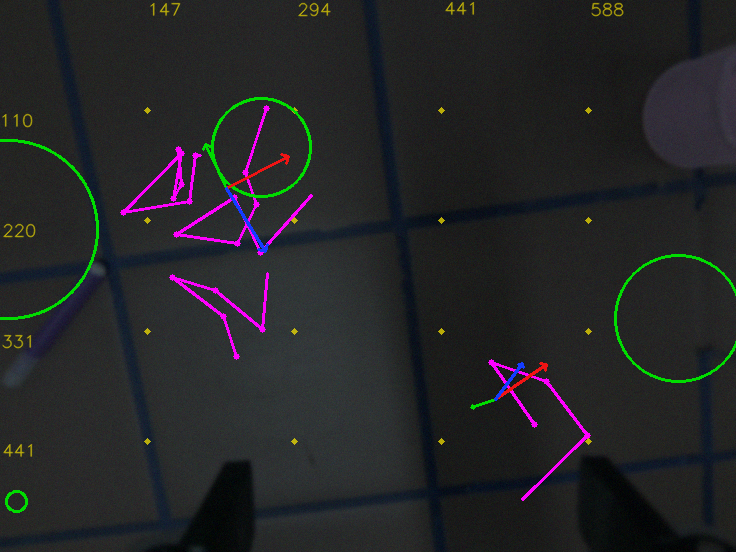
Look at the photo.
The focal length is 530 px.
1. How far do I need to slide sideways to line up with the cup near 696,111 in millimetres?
About 198 millimeters to the right.
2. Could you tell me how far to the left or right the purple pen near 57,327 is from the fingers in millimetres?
About 272 millimeters to the left.
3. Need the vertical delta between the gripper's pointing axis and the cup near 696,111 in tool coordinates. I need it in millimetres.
Just 144 millimeters up.
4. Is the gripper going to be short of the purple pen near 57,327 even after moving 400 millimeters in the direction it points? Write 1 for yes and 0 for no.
0
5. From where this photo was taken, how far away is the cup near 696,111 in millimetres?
Its depth is about 346 millimeters.
